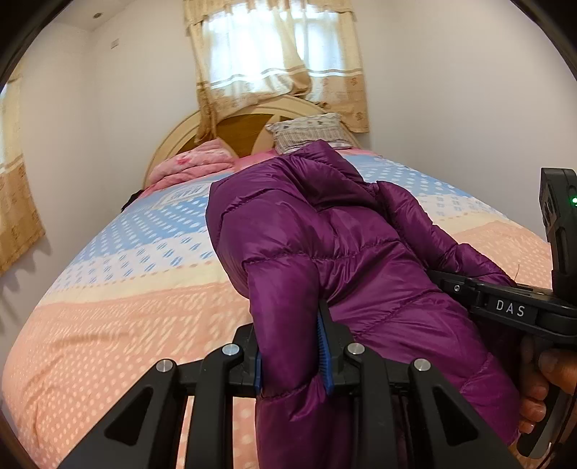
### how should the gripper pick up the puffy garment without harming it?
Pinch a thick fold of the fabric gently and lift slowly so it doesn't snag or tear.

### Tell me the distance between the camera and pixel [297, 218]. Report lengths in cm. Reply in plain English.
Its depth is about 13.5 centimetres.

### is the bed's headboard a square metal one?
No, the headboard is curved and looks like wood.

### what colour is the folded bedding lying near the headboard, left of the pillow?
It's pink.

### Is the separation between the dotted bedspread @ [108, 289] and the camera under 72 centimetres? Reply YES or NO.
YES

### In this picture, how far from the camera is the puffy purple quilted jacket @ [325, 253]? Report lengths in cm. Reply in plain English.
13.4 centimetres from the camera.

